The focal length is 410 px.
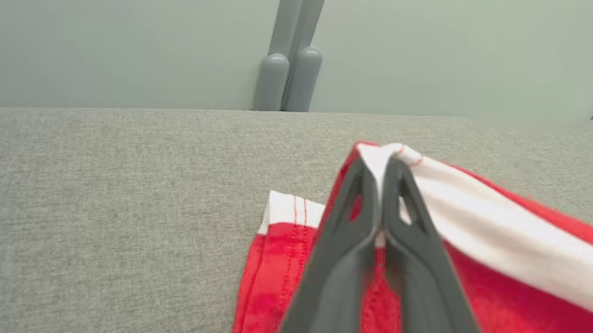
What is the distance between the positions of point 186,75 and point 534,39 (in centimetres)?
59.6

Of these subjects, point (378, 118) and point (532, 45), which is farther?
point (532, 45)

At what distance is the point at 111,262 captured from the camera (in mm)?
170

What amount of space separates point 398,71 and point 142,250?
1.809 ft

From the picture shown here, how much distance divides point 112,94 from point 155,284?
398 mm

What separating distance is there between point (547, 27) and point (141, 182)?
743 millimetres

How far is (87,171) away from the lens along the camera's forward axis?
0.201 m

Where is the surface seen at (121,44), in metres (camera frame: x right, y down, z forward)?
(-0.185, -0.131, 0.468)

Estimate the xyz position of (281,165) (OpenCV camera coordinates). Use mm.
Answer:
(-7, -1, 233)

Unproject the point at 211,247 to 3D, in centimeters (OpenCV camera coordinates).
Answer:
(-3.5, 3.4, 18.3)

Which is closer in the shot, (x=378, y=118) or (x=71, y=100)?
(x=378, y=118)

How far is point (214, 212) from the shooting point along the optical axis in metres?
0.198

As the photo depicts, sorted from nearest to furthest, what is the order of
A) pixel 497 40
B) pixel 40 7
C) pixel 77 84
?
pixel 40 7 → pixel 77 84 → pixel 497 40

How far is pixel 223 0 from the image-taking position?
465mm

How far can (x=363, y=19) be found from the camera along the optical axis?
55.1cm

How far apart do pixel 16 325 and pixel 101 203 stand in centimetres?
5.6

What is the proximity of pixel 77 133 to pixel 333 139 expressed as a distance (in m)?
0.138

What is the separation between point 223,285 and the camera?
172 millimetres

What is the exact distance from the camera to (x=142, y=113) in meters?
0.246

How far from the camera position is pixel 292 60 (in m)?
0.567

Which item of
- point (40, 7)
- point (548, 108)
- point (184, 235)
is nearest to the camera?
point (184, 235)

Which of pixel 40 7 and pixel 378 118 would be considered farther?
pixel 40 7

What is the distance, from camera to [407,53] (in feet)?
2.032
